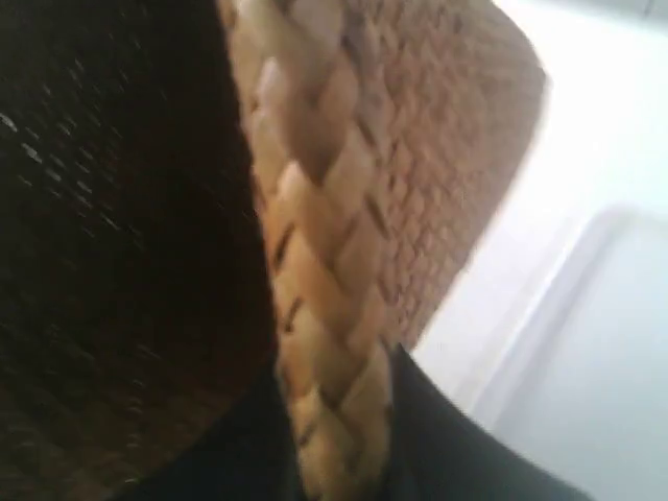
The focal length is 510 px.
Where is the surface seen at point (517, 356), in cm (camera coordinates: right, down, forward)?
(13.2, 9.2, 37.1)

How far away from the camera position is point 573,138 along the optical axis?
18.71 inches

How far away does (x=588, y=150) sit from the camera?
0.465 meters

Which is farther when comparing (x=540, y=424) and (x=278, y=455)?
(x=540, y=424)

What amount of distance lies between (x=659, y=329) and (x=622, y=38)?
31.9cm

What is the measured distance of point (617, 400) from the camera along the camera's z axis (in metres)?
0.343

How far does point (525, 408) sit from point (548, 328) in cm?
6.3

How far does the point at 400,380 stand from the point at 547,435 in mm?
305

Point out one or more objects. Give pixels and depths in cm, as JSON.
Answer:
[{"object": "tray", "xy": [616, 355], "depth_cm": 36.0}, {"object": "table", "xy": [605, 103], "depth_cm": 49.2}]

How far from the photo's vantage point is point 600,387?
0.350 metres

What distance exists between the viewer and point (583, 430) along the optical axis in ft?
1.105

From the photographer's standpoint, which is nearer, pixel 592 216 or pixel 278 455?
pixel 278 455

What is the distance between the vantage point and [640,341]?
36.2cm

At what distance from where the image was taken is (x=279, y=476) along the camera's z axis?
2.43 inches

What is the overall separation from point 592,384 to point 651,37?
14.76 inches

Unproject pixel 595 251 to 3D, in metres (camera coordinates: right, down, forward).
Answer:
(0.206, 0.018, 0.407)

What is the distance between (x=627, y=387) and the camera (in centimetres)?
34.7

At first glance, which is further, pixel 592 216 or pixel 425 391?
pixel 592 216
